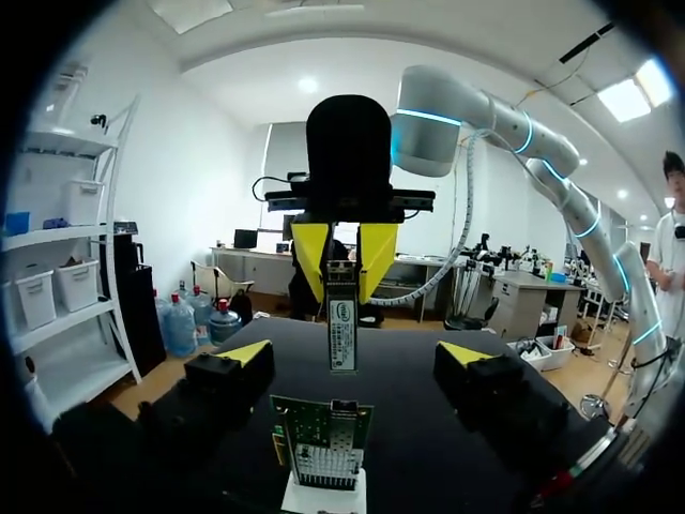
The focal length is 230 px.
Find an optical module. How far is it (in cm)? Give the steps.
Location: (343, 327)
Opposite edges: (326, 316), (356, 316)
Span in pixels = 356 - 326 = 30 px
True span: about 1.4 cm
Depth = focal length * true span / span in pixels = 230 * 1.4 / 30 = 10.7 cm
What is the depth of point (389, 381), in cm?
35.4
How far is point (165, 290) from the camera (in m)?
1.58
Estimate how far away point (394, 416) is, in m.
0.27
